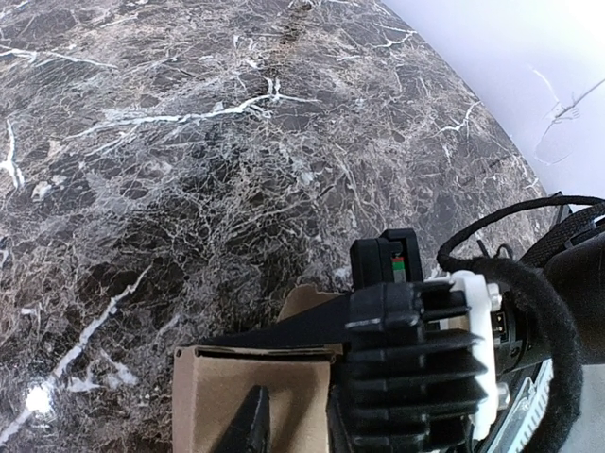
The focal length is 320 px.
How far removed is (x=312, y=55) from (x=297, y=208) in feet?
0.671

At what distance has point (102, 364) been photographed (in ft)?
0.503

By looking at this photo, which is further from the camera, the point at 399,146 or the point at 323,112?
the point at 399,146

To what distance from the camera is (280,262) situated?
0.221 m

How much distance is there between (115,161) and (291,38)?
0.826 feet

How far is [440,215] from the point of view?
302mm

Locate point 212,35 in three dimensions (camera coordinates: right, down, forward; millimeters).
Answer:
(-86, -202, 292)

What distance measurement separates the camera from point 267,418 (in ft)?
0.284

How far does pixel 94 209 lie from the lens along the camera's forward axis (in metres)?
0.186

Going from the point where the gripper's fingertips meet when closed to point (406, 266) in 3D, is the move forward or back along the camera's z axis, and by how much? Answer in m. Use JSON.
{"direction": "forward", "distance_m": 0.043}

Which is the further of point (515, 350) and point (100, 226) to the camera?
point (100, 226)

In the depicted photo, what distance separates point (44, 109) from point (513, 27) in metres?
0.685

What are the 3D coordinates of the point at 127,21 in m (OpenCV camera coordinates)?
(-0.176, -0.217, 0.261)

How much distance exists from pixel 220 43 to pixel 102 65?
121 millimetres

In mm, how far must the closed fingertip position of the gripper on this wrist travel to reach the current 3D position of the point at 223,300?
114

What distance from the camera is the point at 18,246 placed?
6.14 inches

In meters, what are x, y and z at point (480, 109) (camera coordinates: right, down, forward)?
(0.312, -0.200, 0.457)

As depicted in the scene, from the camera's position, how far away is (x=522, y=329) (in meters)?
0.112

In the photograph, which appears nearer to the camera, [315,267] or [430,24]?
[315,267]

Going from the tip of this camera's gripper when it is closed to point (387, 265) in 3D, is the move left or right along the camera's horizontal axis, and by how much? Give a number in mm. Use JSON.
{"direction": "right", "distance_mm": 37}

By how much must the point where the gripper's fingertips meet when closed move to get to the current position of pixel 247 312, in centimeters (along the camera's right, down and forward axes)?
(-3.2, 0.0, 10.6)

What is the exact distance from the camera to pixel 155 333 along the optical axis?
6.81 inches

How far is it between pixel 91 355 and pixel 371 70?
0.406 metres

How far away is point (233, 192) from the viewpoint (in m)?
0.229

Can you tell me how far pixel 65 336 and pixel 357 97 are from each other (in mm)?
341

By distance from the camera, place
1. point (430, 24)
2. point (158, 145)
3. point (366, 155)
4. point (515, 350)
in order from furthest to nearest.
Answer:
point (430, 24), point (366, 155), point (158, 145), point (515, 350)

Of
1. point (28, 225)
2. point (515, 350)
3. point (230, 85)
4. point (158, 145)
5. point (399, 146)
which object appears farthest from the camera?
point (399, 146)
